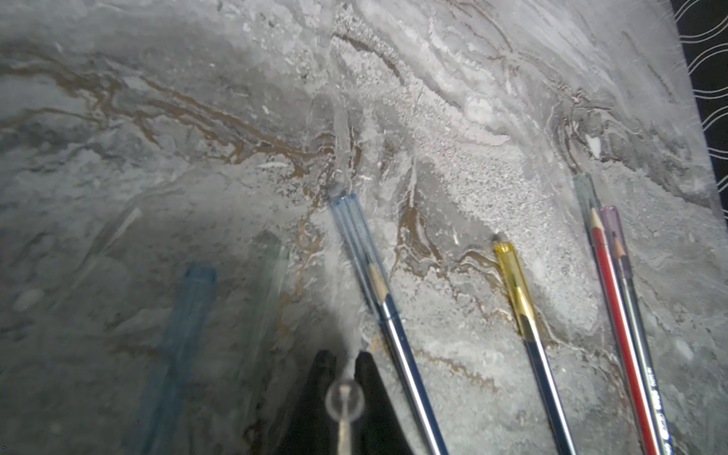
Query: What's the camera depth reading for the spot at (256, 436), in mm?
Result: 86 mm
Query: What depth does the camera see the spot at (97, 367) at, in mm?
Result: 69 mm
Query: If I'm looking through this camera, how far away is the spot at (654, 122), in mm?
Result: 294 mm
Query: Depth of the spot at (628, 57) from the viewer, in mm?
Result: 287 mm
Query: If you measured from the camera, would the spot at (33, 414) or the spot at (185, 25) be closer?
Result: the spot at (33, 414)
